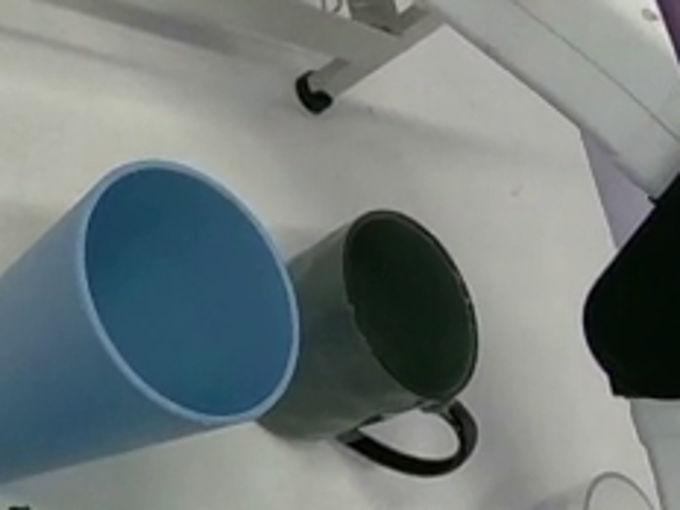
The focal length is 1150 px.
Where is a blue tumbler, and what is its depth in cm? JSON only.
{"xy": [145, 323], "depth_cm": 42.0}
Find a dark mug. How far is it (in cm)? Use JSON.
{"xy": [388, 312], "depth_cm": 53.1}
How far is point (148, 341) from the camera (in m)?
0.421
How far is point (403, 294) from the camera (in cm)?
53.6
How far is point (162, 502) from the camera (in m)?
0.486
